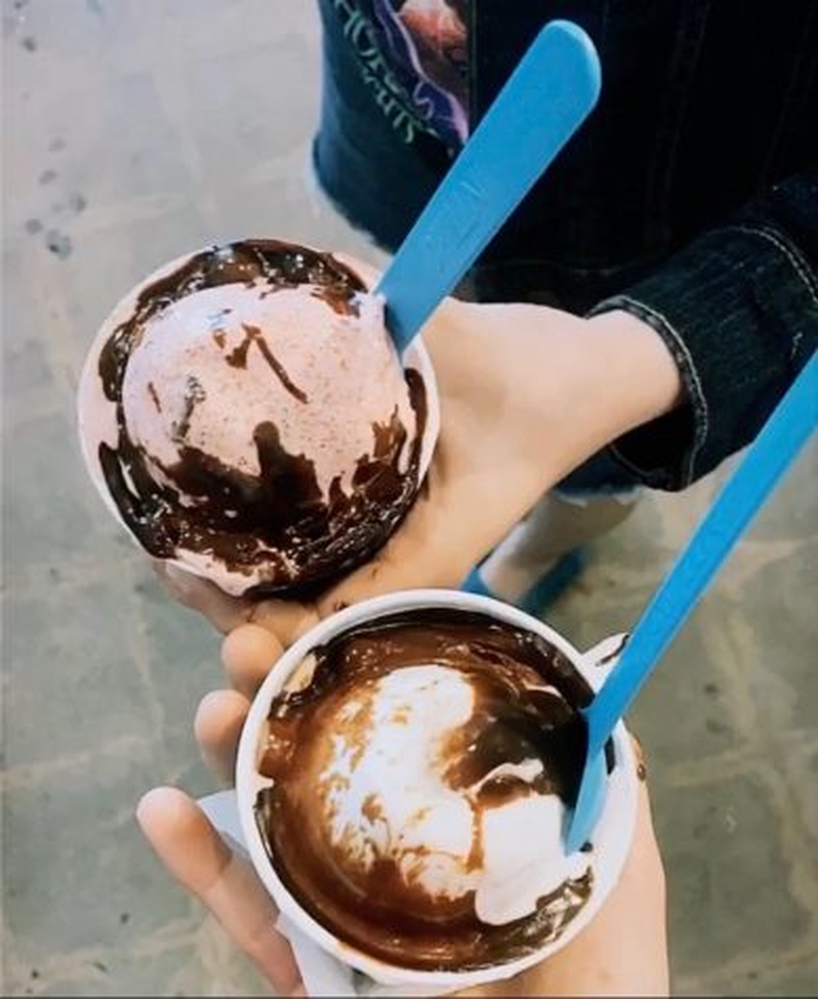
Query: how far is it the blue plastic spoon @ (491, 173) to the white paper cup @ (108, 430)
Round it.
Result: 0.14m
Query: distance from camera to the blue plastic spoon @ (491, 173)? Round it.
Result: 0.46m
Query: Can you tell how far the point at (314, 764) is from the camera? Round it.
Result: 0.50m
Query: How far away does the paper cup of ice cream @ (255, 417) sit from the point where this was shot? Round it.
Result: 0.52m
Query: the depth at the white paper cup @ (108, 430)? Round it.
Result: 0.54m
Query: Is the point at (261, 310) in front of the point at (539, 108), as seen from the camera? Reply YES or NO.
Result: NO
